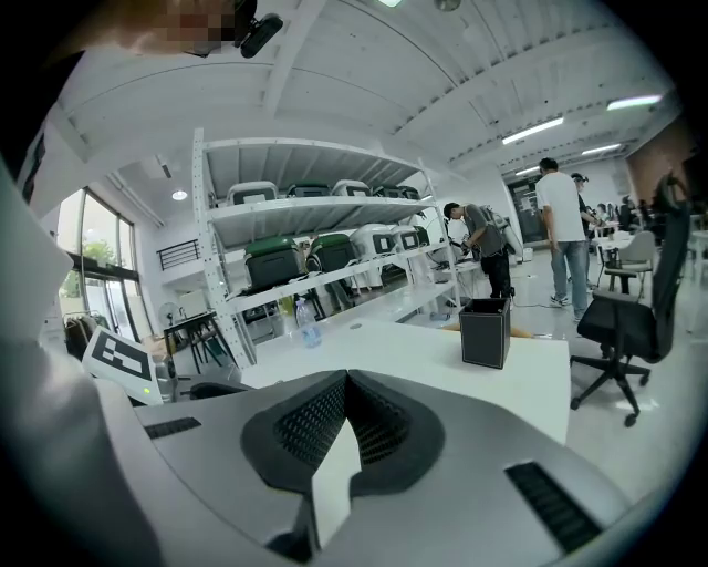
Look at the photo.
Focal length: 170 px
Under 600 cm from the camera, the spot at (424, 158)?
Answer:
Yes.
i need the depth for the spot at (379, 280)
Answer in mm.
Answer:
About 4031 mm.
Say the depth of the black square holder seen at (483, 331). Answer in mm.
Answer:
About 254 mm.
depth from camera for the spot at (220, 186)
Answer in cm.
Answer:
About 88.6 cm.
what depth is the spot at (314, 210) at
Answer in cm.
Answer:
About 98.2 cm.
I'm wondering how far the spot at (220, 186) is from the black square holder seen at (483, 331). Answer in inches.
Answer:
About 60.1 in.
